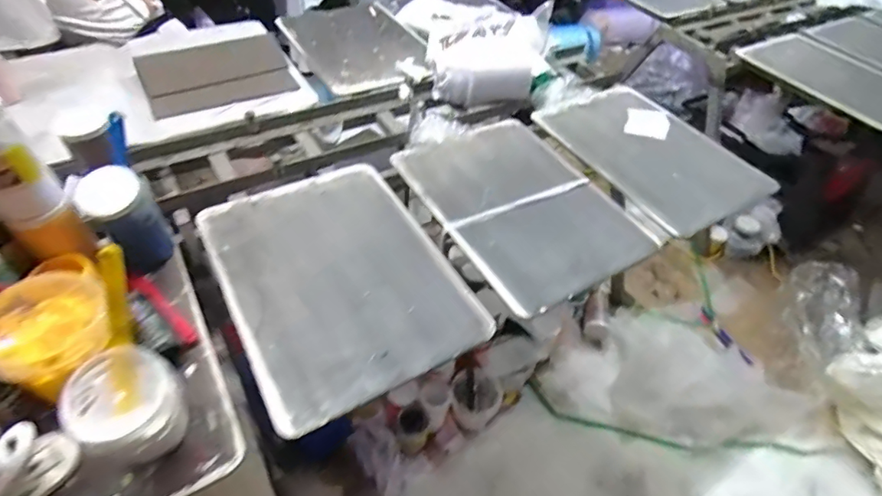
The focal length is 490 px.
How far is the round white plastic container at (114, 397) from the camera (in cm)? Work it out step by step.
Edge pixels: (56, 406), (188, 406)
True size ≈ 18.3 cm
Size in pixels = 188 - 56 = 132 px
Distance from the camera = focal length × true size / size in pixels = 490 × 18.3 / 132 = 67.9 cm
